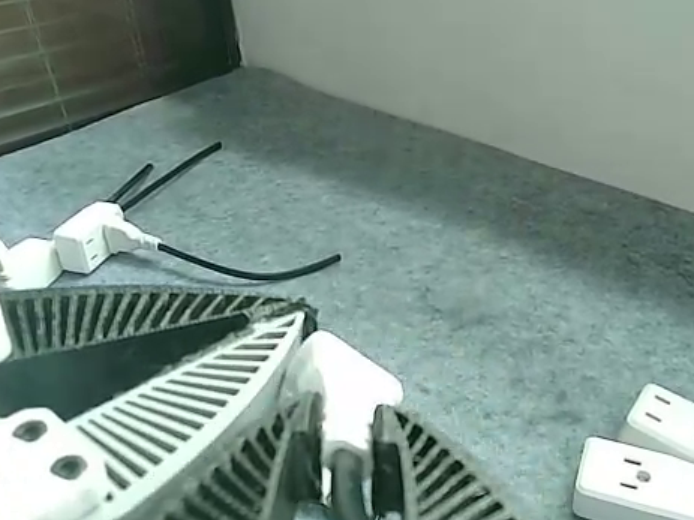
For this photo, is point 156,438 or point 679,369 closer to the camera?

When point 156,438 and point 679,369 are compared by distance to the camera, the closer is point 156,438.

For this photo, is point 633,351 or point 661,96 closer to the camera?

When point 633,351 and point 661,96 are compared by distance to the camera, the closer is point 633,351.

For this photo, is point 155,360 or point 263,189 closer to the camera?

When point 155,360 and point 263,189 are compared by distance to the camera, the closer is point 155,360.

